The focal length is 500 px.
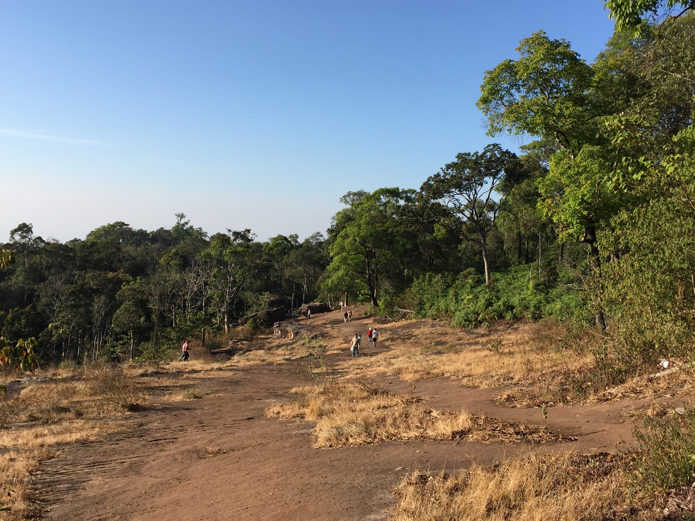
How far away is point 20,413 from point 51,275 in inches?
1761

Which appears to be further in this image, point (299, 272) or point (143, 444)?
point (299, 272)

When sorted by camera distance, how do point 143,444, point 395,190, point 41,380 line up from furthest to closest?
point 395,190, point 41,380, point 143,444

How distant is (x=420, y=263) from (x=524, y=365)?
3045 cm

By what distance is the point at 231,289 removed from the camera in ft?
134

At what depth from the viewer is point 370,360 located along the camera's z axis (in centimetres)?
2514

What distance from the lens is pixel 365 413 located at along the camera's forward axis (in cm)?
1171

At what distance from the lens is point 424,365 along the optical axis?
67.0 ft

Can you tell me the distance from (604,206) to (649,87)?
720 cm

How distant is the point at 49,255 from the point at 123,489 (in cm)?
5849

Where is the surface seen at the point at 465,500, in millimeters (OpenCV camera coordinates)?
(1370, 2765, 5786)

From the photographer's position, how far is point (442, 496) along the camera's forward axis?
20.0 feet

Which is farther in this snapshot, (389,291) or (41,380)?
(389,291)

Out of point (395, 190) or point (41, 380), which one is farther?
point (395, 190)

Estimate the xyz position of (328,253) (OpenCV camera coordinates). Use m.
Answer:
(-1.81, -0.74, 49.06)

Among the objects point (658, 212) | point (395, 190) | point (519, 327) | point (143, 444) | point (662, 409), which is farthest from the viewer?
point (395, 190)

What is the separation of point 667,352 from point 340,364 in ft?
54.6

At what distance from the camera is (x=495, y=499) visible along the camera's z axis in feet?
18.7

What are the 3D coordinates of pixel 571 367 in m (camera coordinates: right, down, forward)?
(6.15, 2.93, 13.60)

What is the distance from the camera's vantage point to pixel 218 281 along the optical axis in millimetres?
40690

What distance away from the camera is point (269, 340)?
37383mm

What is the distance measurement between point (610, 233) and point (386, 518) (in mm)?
9472

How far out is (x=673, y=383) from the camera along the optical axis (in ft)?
32.0
